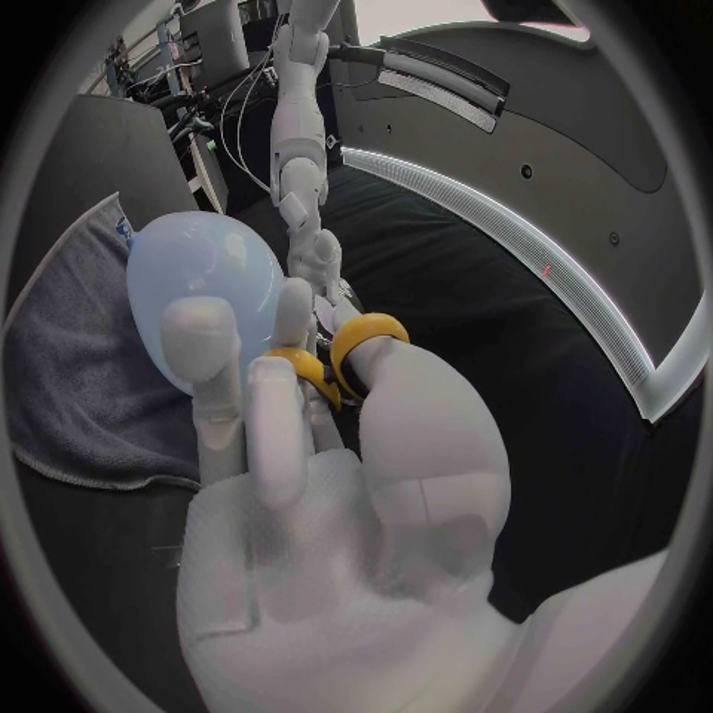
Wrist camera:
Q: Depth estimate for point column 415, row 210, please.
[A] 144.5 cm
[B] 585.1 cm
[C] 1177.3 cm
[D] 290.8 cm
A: A
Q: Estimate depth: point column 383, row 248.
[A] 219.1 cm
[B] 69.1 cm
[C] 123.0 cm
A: C
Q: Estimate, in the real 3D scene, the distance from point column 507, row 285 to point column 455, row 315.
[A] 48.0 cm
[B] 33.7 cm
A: A
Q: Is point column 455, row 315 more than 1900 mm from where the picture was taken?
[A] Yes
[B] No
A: B
